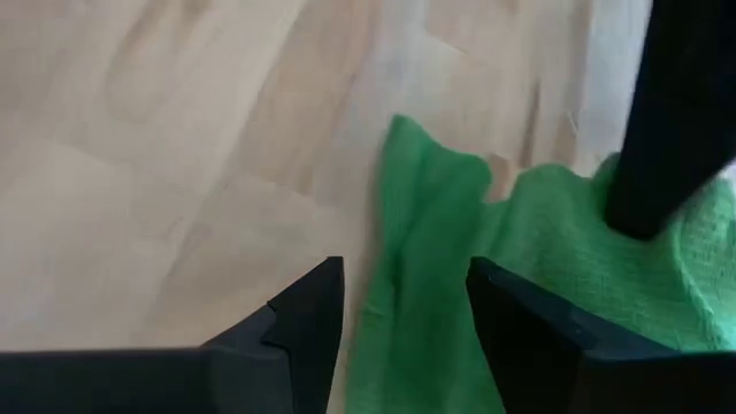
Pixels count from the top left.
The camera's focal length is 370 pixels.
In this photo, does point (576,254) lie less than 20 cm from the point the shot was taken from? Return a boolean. true
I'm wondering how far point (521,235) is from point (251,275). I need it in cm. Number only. 8.4
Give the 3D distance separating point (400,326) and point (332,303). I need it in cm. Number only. 4.0
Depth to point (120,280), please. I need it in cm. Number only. 10.1
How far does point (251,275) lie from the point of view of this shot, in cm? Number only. 11.2
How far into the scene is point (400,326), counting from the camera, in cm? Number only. 11.9
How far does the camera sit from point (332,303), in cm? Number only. 8.7
